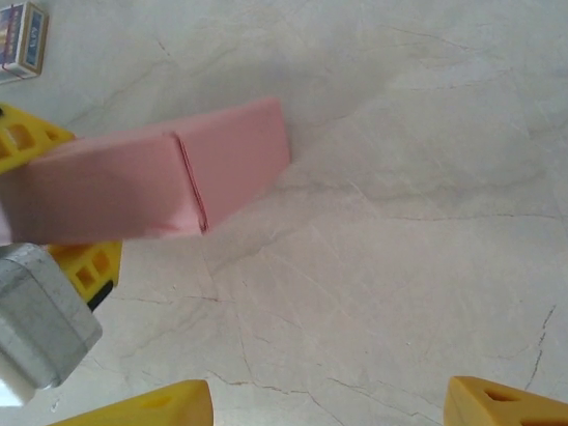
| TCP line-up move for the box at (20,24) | Left by 260 mm, then up by 91 mm. |
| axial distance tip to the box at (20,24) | 326 mm. |
